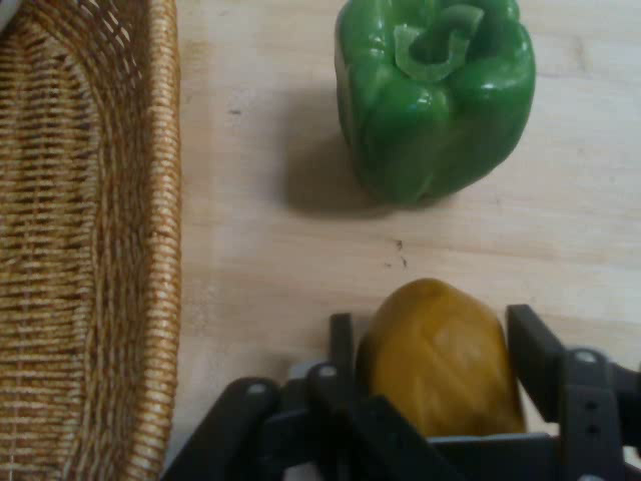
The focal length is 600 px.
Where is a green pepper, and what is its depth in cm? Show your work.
Position in the image: (436, 95)
Edge pixels: (338, 102), (532, 102)
Apparent size = 532 - 338 = 194 px
Physical size ≈ 7.2 cm
Distance = focal length * physical size / apparent size = 600 * 7.2 / 194 = 22.3 cm
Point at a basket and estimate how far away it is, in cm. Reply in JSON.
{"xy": [91, 252], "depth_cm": 24.5}
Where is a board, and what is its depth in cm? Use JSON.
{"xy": [261, 261], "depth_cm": 25.5}
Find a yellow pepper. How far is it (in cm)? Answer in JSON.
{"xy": [441, 362], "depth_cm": 15.6}
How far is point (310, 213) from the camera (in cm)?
26.4
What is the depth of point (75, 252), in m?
0.247
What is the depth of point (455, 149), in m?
0.223
